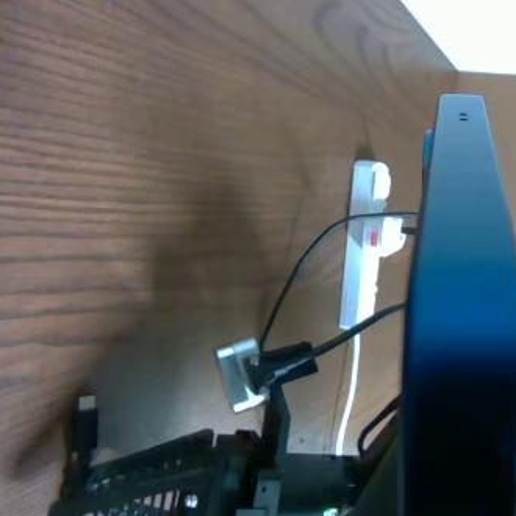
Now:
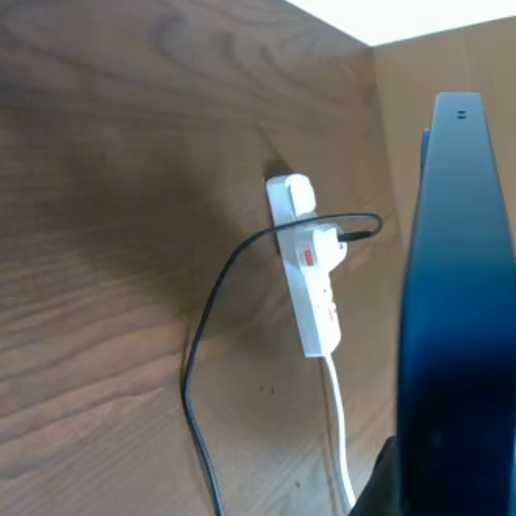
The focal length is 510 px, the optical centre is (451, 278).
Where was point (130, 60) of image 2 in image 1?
[295, 27]
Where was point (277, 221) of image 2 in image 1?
[354, 198]
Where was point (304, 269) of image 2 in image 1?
[365, 248]
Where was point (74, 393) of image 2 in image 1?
[181, 290]
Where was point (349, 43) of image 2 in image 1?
[444, 62]
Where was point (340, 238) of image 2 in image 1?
[402, 229]
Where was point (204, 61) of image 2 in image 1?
[341, 44]
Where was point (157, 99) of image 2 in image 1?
[303, 65]
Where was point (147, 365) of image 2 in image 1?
[233, 287]
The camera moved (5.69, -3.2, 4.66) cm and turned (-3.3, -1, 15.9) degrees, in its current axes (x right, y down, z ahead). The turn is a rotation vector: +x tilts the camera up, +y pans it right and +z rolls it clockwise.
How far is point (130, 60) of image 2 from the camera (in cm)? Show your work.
Match in image 1: (295, 27)
Lens distortion: small
Without the rotation = (295, 27) rotated by (3.3, 1, -15.9) degrees = (232, 45)
Disparity in x = 232 − 130 = 102 px
Pixels from centre = 232 − 451 = -219 px
Depth = (focal length × move right − pixels from centre × move ahead) / disparity = (510 × 5.69 − (-219) × 4.66) / 102 = (2901.9 − (-1020.54)) / 102 = 3922.44 / 102 = 38.5 cm
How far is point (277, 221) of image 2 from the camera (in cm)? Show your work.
Match in image 1: (354, 198)
Lens distortion: small
Without the rotation = (354, 198) rotated by (3.3, 1, -15.9) degrees = (340, 197)
Disparity in x = 340 − 277 = 63 px
Pixels from centre = 340 − 451 = -111 px
Depth = (focal length × move right − pixels from centre × move ahead) / disparity = (510 × 5.69 − (-111) × 4.66) / 63 = (2901.9 − (-517.26)) / 63 = 3419.16 / 63 = 54.3 cm
